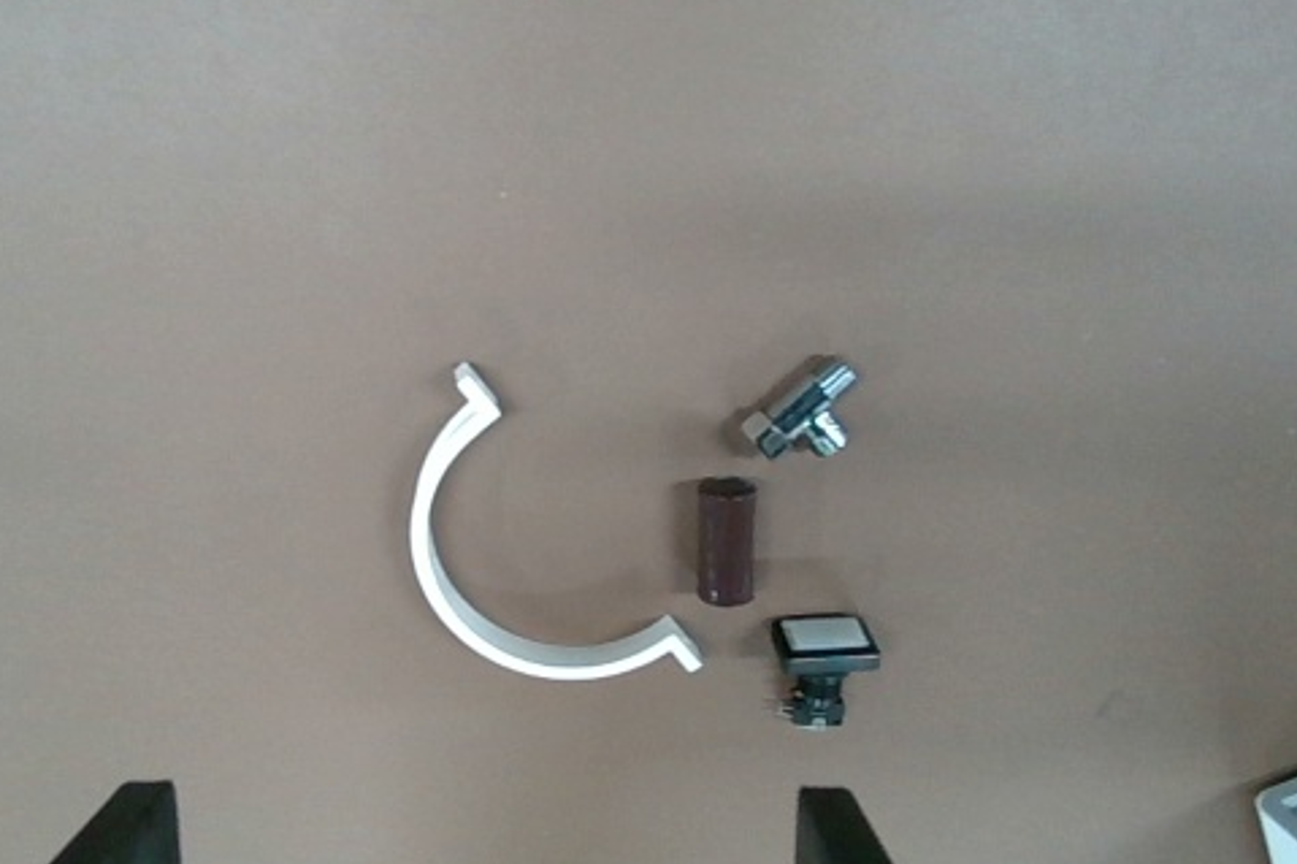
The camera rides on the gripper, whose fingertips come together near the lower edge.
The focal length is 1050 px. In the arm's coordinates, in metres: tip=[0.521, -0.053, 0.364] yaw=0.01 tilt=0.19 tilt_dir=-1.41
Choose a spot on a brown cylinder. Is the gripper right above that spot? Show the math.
Brown cylinder: pixel (727, 499)
Spot straight below the gripper: (507, 373)
Error right in the picture ≈ 0.105 m
Error up in the picture ≈ -0.061 m
Picture right, in the arm's axes = (cos(yaw), sin(yaw)) = (cos(0.01), sin(0.01)) = (1.000, 0.010)
Picture up, in the arm's axes = (-sin(yaw), cos(yaw)) = (-0.010, 1.000)
Move = error right × picture right + error up × picture up = 0.105 × (1.000, 0.010) + (-0.061) × (-0.010, 1.000) = (0.106, -0.060) m
New position = tip + move = (0.521, -0.053) + (0.106, -0.060) = (0.627, -0.113) m
Distance to move = √(0.106² + (-0.060)²) = 0.122 m
Lined up (within 0.02 m)? 0.122 ≥ 0.02, so no
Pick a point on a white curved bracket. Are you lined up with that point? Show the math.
White curved bracket: pixel (504, 648)
Spot straight below the gripper: (507, 373)
Error right in the picture ≈ -0.006 m
Error up in the picture ≈ -0.143 m
Picture right, in the arm's axes = (cos(yaw), sin(yaw)) = (cos(0.01), sin(0.01)) = (1.000, 0.010)
Picture up, in the arm's axes = (-sin(yaw), cos(yaw)) = (-0.010, 1.000)
Move = error right × picture right + error up × picture up = -0.006 × (1.000, 0.010) + (-0.143) × (-0.010, 1.000) = (-0.005, -0.143) m
New position = tip + move = (0.521, -0.053) + (-0.005, -0.143) = (0.516, -0.196) m
Distance to move = √((-0.005)² + (-0.143)²) = 0.143 m
Lined up (within 0.02 m)? 0.143 ≥ 0.02, so no
